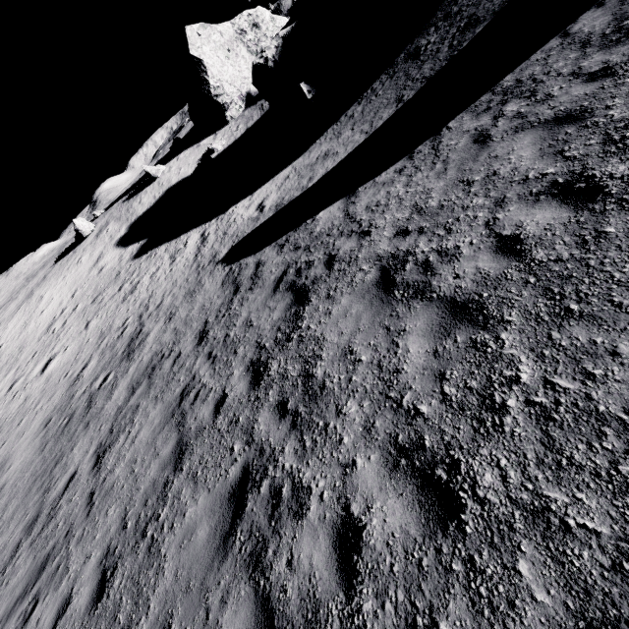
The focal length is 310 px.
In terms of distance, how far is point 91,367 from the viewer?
47.4 feet

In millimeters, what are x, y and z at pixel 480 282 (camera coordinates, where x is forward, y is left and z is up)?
(4203, -2213, 427)

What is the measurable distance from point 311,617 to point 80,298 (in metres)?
27.1

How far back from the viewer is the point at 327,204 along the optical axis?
10711mm

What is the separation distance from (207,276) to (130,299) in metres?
7.68

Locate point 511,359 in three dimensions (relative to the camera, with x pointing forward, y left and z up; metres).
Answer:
(3.26, -2.04, -0.46)

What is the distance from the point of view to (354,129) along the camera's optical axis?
14859mm

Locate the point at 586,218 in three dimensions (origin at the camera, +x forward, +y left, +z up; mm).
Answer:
(3754, -3244, 1144)

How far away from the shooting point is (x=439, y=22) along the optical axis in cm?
1477

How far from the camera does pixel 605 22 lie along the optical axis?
6297 millimetres

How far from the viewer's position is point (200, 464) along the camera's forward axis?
554 centimetres

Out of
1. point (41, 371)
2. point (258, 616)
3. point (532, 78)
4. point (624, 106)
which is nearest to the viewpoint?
point (258, 616)

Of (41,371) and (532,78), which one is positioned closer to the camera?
(532,78)

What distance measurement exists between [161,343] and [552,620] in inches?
473

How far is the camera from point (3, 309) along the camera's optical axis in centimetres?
3381

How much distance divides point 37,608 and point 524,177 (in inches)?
449

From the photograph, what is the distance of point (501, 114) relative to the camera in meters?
6.88

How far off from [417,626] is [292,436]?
8.29 feet

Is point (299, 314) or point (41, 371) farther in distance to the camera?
point (41, 371)

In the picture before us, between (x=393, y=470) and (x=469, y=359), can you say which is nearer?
(x=393, y=470)

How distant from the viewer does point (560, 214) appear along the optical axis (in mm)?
4047

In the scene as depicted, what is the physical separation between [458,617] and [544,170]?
5625 millimetres

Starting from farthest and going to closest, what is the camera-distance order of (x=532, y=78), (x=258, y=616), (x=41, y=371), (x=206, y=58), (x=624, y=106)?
(x=206, y=58) → (x=41, y=371) → (x=532, y=78) → (x=624, y=106) → (x=258, y=616)
